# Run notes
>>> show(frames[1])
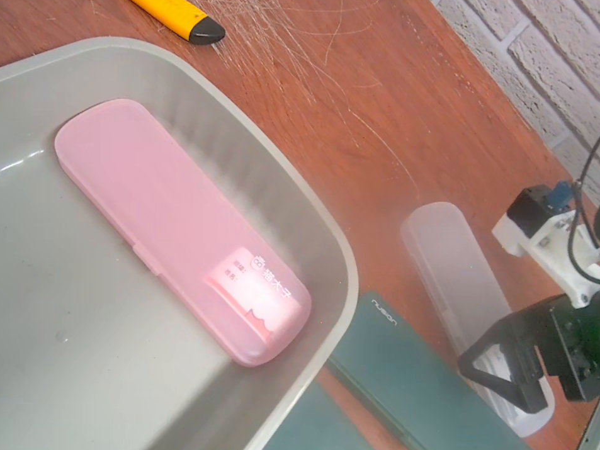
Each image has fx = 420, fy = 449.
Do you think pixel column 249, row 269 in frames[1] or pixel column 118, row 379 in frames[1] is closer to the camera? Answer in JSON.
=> {"value": "pixel column 118, row 379 in frames[1]"}
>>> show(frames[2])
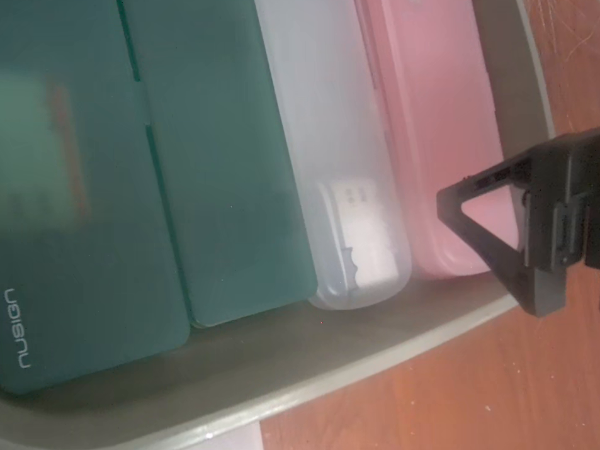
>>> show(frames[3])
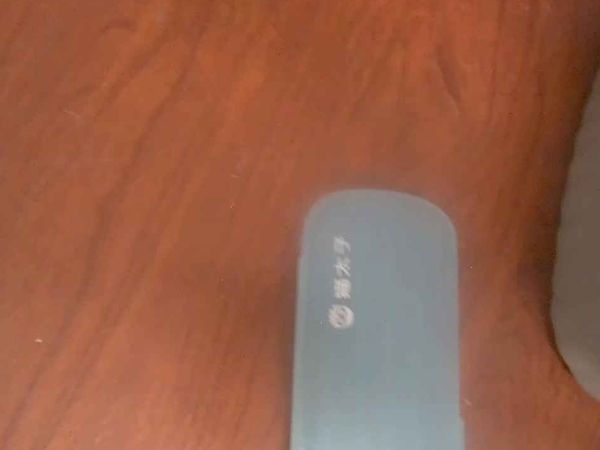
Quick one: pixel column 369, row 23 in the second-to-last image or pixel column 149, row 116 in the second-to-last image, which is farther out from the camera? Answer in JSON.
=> {"value": "pixel column 369, row 23 in the second-to-last image"}
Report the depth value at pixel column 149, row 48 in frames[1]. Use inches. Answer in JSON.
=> {"value_in": 12.4}
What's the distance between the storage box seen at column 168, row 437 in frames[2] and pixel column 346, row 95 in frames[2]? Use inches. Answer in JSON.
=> {"value_in": 8.0}
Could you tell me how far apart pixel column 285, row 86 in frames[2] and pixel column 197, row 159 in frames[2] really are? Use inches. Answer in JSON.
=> {"value_in": 2.9}
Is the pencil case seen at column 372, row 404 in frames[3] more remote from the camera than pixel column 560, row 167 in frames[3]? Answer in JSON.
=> {"value": false}
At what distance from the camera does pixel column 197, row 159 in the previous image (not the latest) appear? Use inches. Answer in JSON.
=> {"value_in": 8.0}
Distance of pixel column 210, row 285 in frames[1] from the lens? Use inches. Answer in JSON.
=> {"value_in": 11.6}
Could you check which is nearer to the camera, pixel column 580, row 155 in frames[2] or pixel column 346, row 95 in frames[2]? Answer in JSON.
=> {"value": "pixel column 580, row 155 in frames[2]"}
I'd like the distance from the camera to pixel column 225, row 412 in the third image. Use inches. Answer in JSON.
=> {"value_in": 7.3}
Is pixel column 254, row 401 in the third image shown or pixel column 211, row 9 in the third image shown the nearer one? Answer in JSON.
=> {"value": "pixel column 254, row 401 in the third image shown"}
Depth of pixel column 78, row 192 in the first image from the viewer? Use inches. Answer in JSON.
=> {"value_in": 12.0}
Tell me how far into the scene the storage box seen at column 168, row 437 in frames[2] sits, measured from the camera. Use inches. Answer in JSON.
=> {"value_in": 5.4}
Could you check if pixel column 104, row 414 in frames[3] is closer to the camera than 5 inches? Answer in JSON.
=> {"value": false}
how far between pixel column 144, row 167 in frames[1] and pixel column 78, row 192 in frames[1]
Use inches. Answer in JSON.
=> {"value_in": 1.9}
